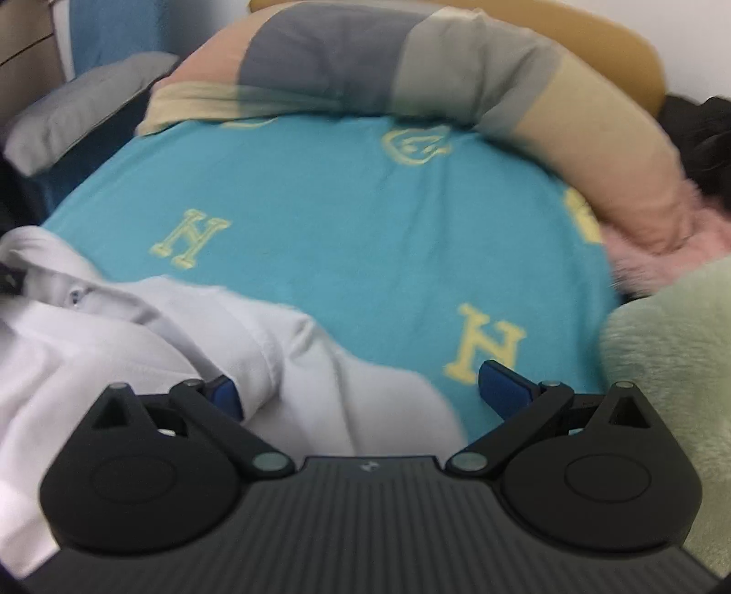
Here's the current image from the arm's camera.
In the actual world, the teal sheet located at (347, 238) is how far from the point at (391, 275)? 3.5 centimeters
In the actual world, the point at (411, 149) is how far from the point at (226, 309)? 19.8 centimeters
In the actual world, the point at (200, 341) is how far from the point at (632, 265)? 26.1 centimeters
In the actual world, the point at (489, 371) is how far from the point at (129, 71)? 77.0 centimeters
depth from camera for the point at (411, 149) 25.7 centimeters
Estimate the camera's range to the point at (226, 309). 12.7 centimeters
